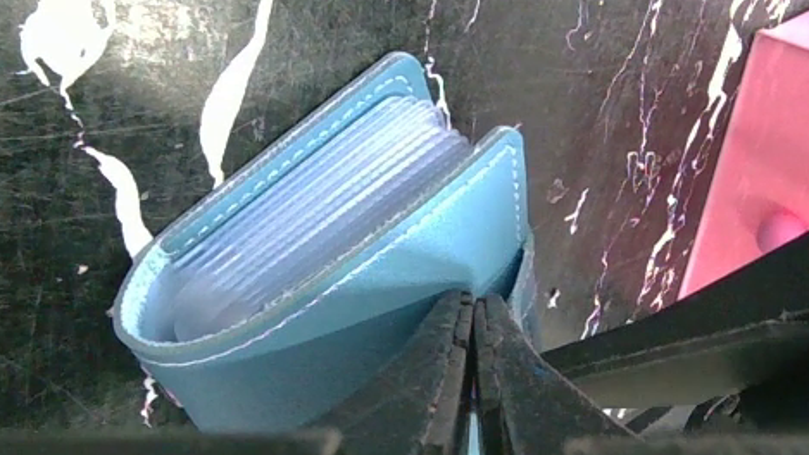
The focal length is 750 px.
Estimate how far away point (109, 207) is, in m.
0.12
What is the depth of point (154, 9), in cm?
10.6
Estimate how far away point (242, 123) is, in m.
0.13
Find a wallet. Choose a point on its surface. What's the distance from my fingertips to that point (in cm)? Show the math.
Where the fingertips would meet: at (468, 304), depth ≈ 14.9 cm
Wallet: at (276, 295), depth ≈ 12.2 cm
Ahead = object depth − fingertip depth = 12.2 − 14.9 = -2.7 cm
Right of the fingertips ≈ -3.1 cm
Down from the fingertips ≈ -0.5 cm
Distance = √(ahead² + right² + down²) = √((-2.7)² + (-3.1)² + (-0.5)²) = 4.1 cm
